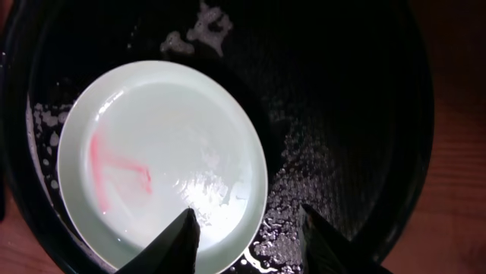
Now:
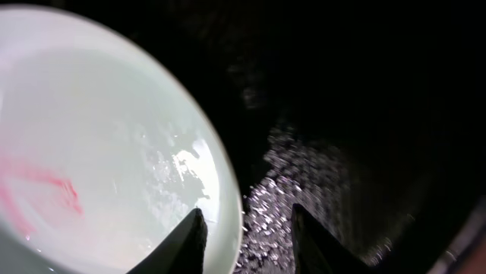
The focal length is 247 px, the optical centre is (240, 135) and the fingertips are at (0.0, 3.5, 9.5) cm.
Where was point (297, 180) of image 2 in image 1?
[302, 170]
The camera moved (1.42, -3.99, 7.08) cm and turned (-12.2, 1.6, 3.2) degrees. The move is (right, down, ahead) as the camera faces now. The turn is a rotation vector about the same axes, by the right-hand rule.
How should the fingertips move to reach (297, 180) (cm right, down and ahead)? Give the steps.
Match in image 1: (302, 170)
Lens distortion: small
With the camera's turn undone = (302, 170) rotated by (12.2, -1.6, -3.2) degrees = (295, 114)
Disparity in y = 114 − 180 = -66 px
Pixels from centre = 114 − 135 = -21 px
Depth = (focal length × move down − pixels from centre × move ahead) ÷ disparity = (247 × (-3.99) − (-21) × 7.08) ÷ (-66) = (-985.53 − (-148.68)) ÷ (-66) = -836.85 ÷ (-66) = 12.7 cm
Right of the camera = (x − centre x) × depth ÷ focal length = (297 − 240) × 12.7 ÷ 247 = 2.9 cm
Down from the camera = (y − centre y) × depth ÷ focal length = (180 − 135) × 12.7 ÷ 247 = 2.3 cm
Offset = (right, down, depth) − fingertips = (2.9, 2.3, 12.7) − (0.0, 3.5, 9.5) = (2.9, -1.2, 3.2) cm
Would closing now pinch that exact spot? no
